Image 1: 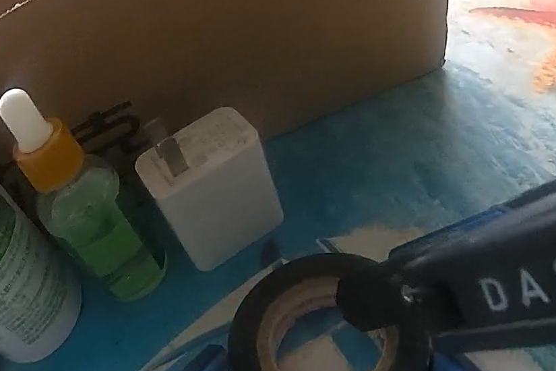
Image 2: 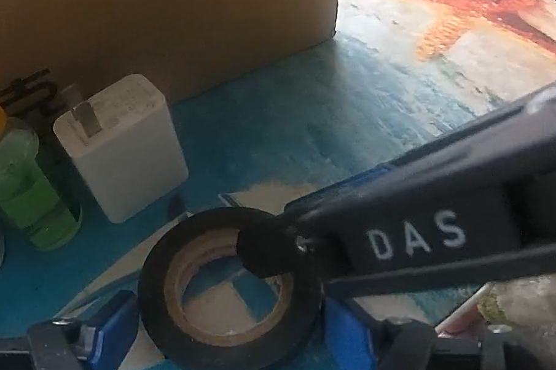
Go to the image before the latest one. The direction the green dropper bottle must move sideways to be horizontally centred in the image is right.
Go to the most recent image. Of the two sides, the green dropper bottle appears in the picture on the left.
